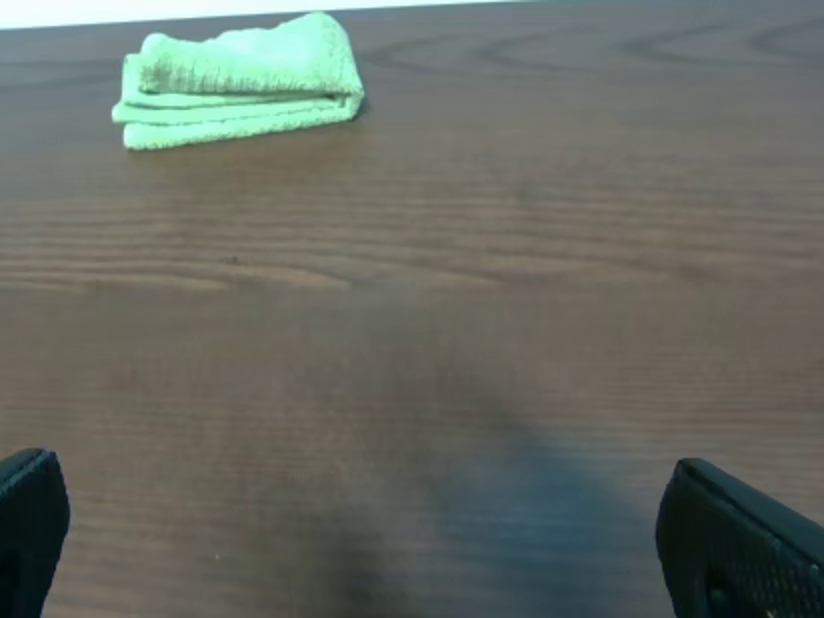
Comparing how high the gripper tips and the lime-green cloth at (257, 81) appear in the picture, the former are lower.
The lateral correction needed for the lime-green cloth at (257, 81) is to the left.
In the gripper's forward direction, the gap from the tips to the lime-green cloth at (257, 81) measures 35.6 centimetres.
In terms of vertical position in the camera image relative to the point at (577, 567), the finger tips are further up.
